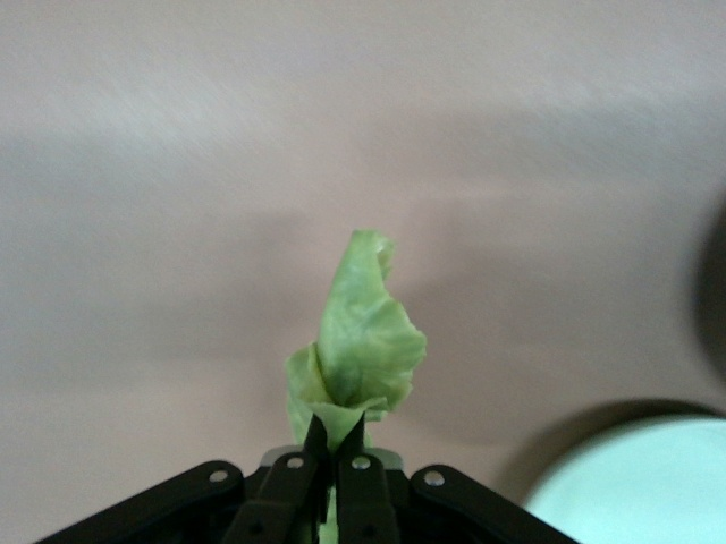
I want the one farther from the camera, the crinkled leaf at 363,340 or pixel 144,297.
Pixel 144,297, I'd say.

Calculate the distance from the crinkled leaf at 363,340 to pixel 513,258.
Approximately 13 cm.

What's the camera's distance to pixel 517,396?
Approximately 27 cm.

